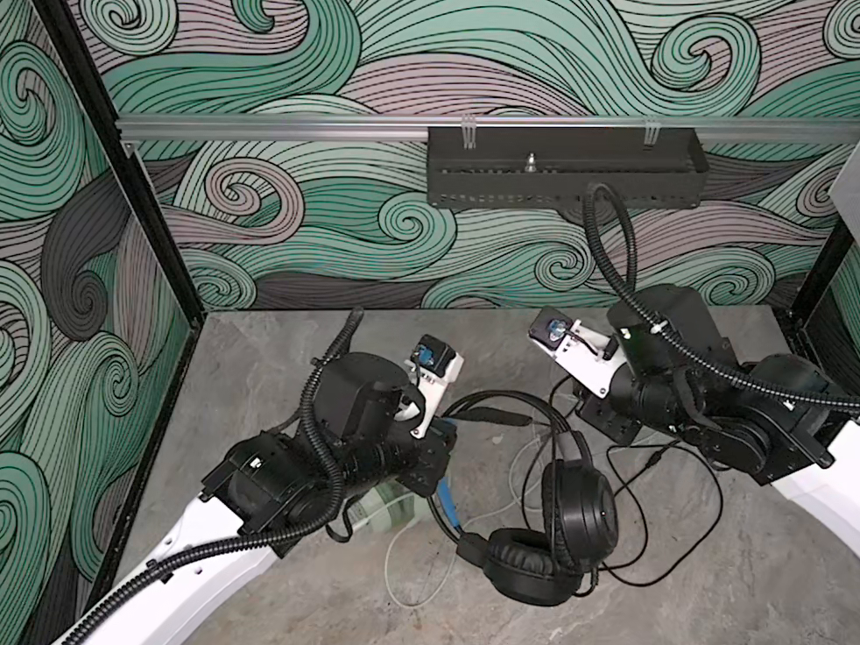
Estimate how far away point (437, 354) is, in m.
0.598
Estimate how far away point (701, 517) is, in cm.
96.6
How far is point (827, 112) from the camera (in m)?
0.988
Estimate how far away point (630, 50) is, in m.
0.913
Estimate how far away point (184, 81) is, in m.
0.944
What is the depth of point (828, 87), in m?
0.959
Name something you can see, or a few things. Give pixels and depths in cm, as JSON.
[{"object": "aluminium horizontal rail", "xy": [144, 129], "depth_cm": 96.8}]
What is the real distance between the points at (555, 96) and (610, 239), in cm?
30.1
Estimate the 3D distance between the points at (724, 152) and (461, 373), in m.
0.689
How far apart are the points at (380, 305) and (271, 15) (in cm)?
54.1
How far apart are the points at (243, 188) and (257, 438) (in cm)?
72.6
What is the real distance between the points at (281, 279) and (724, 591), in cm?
92.1
